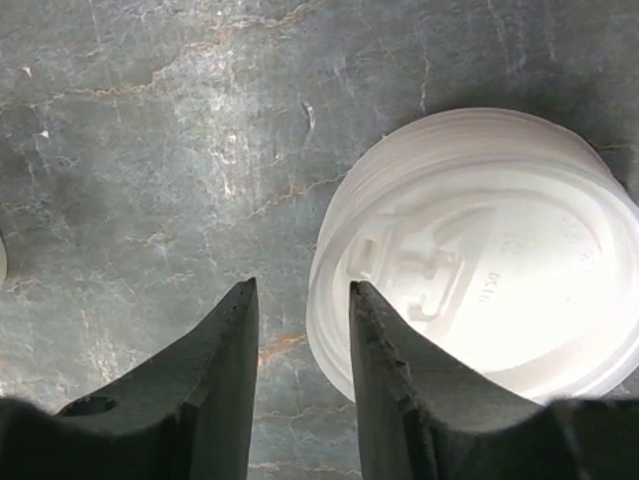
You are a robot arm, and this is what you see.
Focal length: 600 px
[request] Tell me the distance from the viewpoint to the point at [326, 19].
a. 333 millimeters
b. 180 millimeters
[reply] b.
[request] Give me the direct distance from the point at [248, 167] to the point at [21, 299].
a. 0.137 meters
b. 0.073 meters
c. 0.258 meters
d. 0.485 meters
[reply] a.
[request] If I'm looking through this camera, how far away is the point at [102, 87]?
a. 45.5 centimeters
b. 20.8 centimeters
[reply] b.
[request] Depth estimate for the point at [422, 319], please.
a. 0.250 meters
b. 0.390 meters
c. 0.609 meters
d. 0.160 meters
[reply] d.
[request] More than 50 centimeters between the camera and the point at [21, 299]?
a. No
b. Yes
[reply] a.
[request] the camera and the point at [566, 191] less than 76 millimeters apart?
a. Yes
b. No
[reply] b.
